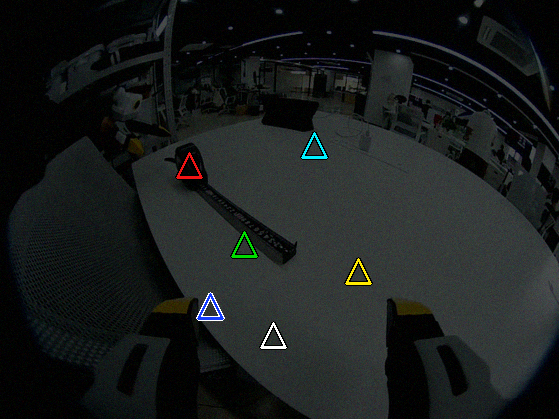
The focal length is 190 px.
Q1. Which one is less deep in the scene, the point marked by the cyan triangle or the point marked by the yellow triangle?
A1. the point marked by the yellow triangle

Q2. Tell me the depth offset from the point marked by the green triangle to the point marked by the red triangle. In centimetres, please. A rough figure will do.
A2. approx. 7 centimetres

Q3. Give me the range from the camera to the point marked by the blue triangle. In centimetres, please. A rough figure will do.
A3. approx. 17 centimetres

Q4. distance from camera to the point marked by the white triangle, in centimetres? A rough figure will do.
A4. approx. 16 centimetres

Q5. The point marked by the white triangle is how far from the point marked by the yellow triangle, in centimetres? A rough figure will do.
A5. approx. 13 centimetres

